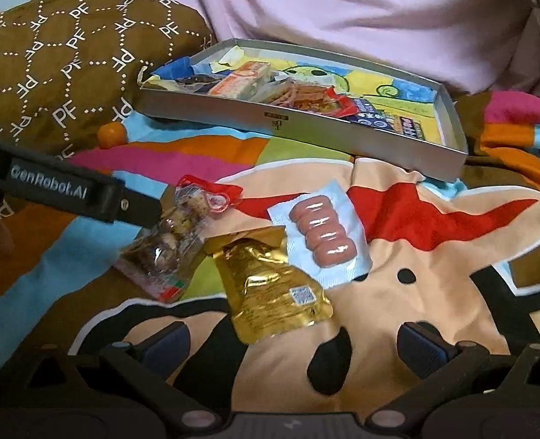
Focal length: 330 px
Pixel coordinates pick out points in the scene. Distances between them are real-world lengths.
The distance of pixel column 242, row 33 from pixel column 504, row 36 is about 47.5 centimeters.
The distance between the lens and the small orange at column 112, row 135 is 32.3 centimeters.
The image puts the grey box lid tray at column 335, row 128 at a depth of 28.6 centimeters.
Between the gold foil packet at column 273, row 288 and pixel column 242, row 33, the more distant from the lens is pixel column 242, row 33.
The depth of pixel column 371, row 174 is 28.0 centimeters.
Of pixel column 529, row 274 and pixel column 504, row 36, the camera is farther from pixel column 504, row 36.
The distance from the camera to pixel column 418, row 83 is 44.3 centimeters.
Pixel column 72, row 51 appears at a camera distance of 34.9 centimeters.
